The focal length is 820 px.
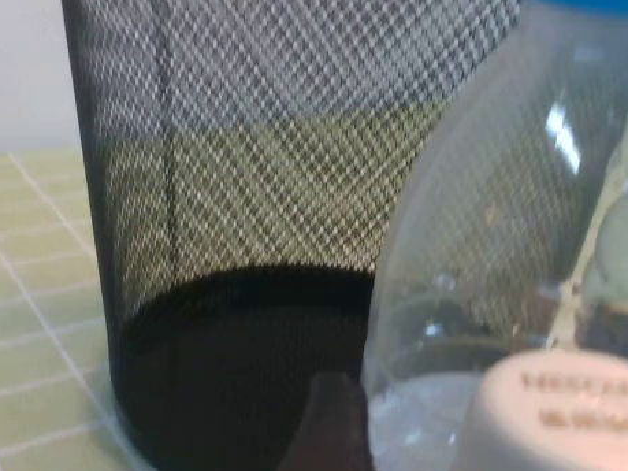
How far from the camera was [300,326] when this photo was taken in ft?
1.331

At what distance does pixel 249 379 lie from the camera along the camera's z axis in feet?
1.171

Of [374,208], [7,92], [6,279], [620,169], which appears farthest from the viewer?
[7,92]

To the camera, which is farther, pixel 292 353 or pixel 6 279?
pixel 6 279

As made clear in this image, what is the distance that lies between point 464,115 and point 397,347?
4.7cm

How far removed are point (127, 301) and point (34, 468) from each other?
7.7 centimetres

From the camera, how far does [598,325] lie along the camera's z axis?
0.481 feet

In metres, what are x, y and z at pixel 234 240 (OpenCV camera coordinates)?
(-0.037, 0.002, 0.382)

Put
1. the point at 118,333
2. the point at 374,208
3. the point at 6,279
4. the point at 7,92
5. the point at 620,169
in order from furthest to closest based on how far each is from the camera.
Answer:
the point at 7,92
the point at 6,279
the point at 374,208
the point at 118,333
the point at 620,169

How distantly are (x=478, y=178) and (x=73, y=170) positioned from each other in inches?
19.99

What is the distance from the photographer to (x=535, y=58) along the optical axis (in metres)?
0.143

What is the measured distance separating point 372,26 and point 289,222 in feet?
0.342

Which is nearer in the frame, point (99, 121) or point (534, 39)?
point (534, 39)

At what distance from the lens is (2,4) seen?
0.591 metres

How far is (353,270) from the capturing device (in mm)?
426

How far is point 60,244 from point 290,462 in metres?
0.446

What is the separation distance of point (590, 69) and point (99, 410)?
0.282 m

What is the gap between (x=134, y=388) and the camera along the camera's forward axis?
345mm

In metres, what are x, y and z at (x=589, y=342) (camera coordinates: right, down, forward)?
(0.048, 0.019, 0.148)

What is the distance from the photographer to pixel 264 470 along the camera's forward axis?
1.014 feet

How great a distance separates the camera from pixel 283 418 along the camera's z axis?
0.337 metres

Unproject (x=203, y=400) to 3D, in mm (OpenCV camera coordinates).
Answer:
(-46, 69, 341)
